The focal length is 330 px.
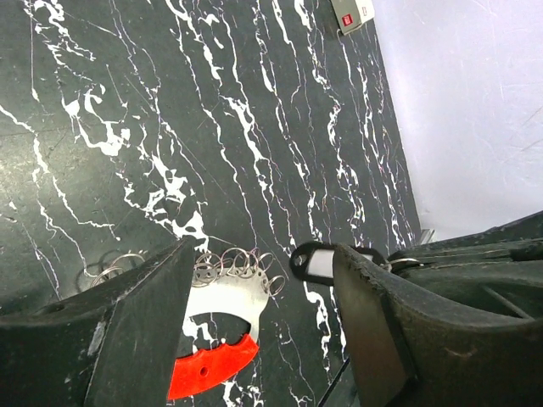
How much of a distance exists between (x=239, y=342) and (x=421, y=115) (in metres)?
0.537

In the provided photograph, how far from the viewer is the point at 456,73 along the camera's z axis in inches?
22.08

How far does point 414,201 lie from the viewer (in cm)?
63.9

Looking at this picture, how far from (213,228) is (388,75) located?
1.606 feet

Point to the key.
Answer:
[318, 264]

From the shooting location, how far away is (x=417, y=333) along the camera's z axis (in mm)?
65

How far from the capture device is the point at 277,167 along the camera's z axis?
1.104 ft

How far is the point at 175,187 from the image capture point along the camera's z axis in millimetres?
246

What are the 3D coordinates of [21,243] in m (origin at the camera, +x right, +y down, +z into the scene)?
(-0.128, 0.020, 0.173)

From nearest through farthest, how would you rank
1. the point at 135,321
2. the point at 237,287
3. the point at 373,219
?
1. the point at 135,321
2. the point at 237,287
3. the point at 373,219

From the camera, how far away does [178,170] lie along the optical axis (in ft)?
0.817

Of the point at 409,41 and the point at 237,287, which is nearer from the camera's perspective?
the point at 237,287

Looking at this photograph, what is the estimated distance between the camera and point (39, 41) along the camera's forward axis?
0.187 m

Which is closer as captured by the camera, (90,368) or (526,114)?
(90,368)

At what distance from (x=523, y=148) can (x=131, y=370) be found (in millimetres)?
666

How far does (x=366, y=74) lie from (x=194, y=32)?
33.6 centimetres

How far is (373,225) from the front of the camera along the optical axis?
0.493 meters

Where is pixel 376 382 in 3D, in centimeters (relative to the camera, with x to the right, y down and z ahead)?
(3.0, 4.8, 8.8)
